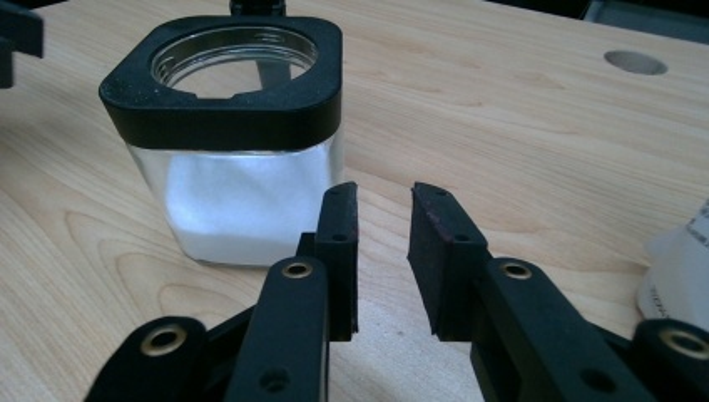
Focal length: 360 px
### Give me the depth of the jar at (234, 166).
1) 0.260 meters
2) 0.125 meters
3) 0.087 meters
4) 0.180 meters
2)

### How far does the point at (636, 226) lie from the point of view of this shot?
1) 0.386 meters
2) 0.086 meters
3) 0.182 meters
3)

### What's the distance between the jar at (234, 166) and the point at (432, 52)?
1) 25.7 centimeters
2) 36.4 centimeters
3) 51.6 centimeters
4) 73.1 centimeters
1)

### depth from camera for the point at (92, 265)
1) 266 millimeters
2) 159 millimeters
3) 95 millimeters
2)

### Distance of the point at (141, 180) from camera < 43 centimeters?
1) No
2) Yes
2)

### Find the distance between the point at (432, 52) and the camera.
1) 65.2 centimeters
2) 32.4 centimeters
2)

